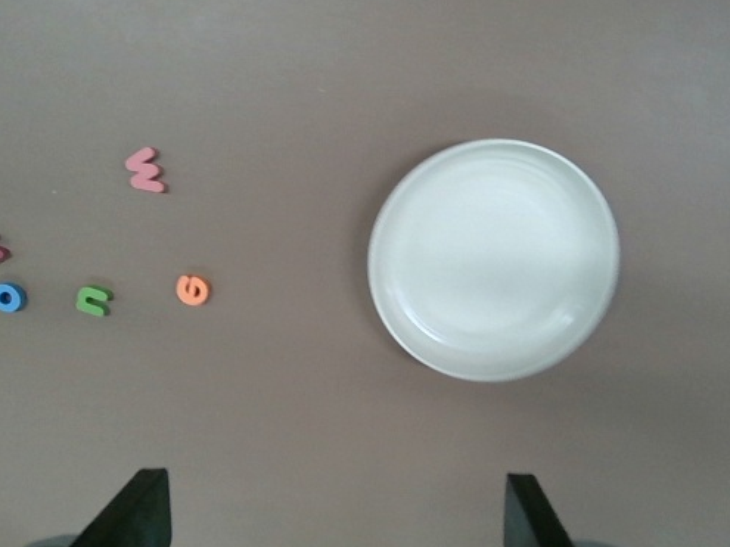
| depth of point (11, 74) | 45 centimeters. |
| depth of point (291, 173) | 46 centimeters. |
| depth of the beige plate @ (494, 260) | 47 centimeters. |
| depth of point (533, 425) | 52 centimeters. |
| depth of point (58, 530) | 56 centimeters. |
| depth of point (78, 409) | 53 centimeters. |
